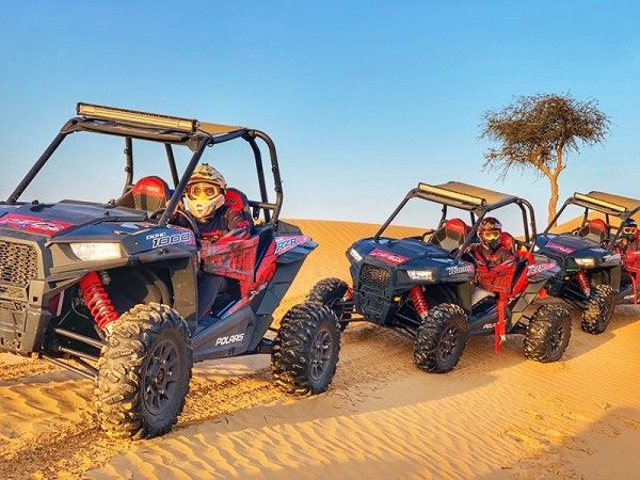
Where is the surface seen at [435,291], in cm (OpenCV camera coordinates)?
(145, 65, 951)

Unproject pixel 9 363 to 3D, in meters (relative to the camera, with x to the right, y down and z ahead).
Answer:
(-2.77, 1.10, 6.75)

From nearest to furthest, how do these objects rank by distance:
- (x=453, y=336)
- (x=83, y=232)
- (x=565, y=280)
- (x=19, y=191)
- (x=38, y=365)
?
(x=83, y=232) < (x=19, y=191) < (x=38, y=365) < (x=453, y=336) < (x=565, y=280)

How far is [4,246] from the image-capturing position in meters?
4.56

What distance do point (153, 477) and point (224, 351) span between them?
1778 mm

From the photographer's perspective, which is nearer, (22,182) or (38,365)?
(22,182)

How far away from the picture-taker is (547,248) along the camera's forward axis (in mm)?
13461

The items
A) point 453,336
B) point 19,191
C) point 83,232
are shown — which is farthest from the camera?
point 453,336

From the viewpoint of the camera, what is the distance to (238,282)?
6234mm

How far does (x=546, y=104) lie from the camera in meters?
35.4

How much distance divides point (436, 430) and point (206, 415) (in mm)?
2124

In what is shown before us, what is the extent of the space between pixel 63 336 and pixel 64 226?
848mm

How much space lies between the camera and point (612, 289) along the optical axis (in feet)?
43.7

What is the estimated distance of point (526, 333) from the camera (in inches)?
408

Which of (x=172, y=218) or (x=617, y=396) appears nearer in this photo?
(x=172, y=218)

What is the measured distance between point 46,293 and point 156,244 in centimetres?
75

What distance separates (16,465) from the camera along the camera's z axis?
4.19 metres

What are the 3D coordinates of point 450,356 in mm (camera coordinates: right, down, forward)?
(1498, 1339, 8695)

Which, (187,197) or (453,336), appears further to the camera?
(453,336)

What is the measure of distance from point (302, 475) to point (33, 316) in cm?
191

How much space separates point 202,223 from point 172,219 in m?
0.62

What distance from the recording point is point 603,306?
12891mm

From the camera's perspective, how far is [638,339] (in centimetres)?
1343
